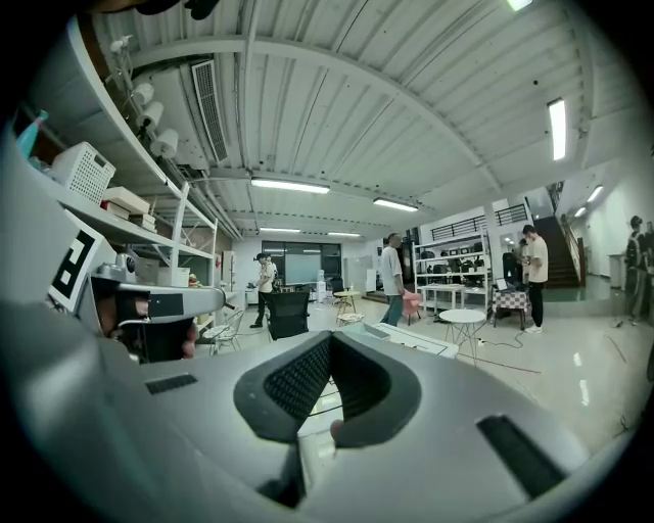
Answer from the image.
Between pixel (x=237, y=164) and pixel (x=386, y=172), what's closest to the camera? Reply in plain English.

Between pixel (x=386, y=172) and pixel (x=237, y=164), the nearer to the camera turns out to be pixel (x=237, y=164).

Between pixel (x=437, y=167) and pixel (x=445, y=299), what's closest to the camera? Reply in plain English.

Between pixel (x=445, y=299) and pixel (x=437, y=167), the nearer to the camera turns out to be pixel (x=437, y=167).

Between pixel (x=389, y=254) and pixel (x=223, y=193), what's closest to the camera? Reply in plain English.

Between pixel (x=223, y=193) and pixel (x=389, y=254), the nearer to the camera turns out to be pixel (x=389, y=254).

